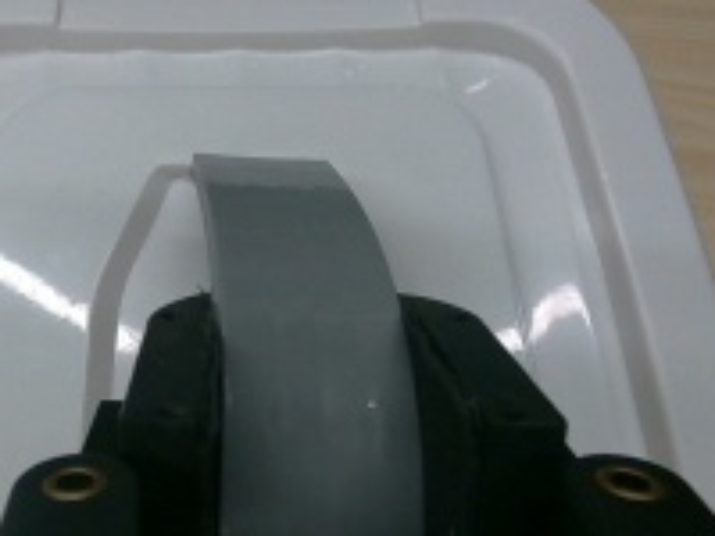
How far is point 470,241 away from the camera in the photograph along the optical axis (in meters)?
0.216

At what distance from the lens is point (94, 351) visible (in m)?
0.186

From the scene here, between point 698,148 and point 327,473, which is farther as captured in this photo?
point 698,148

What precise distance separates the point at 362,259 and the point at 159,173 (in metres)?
0.111

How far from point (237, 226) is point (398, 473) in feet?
0.167

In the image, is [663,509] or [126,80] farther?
[126,80]

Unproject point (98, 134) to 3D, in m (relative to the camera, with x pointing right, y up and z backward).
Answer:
(-0.073, 0.038, -0.214)

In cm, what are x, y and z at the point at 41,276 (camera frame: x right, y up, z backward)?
(-8.2, -0.2, -19.3)

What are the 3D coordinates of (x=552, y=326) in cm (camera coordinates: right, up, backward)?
(4.9, -1.5, -20.8)

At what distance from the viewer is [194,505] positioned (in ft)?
0.241

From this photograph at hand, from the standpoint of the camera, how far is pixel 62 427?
17.6 cm

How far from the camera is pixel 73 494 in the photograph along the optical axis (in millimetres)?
65

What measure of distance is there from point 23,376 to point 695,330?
0.163m

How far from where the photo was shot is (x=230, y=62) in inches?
9.04

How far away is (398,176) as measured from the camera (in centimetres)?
22.1

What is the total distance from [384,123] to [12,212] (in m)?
0.107

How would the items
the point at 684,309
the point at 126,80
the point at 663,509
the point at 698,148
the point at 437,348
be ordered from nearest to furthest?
the point at 663,509
the point at 437,348
the point at 684,309
the point at 126,80
the point at 698,148

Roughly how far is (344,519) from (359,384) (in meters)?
0.016

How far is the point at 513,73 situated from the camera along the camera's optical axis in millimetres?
242

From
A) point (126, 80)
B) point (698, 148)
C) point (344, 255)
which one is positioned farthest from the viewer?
point (698, 148)

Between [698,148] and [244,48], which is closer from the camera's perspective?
[244,48]

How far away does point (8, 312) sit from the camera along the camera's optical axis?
18.8cm

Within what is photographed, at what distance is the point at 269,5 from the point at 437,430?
7.02 inches
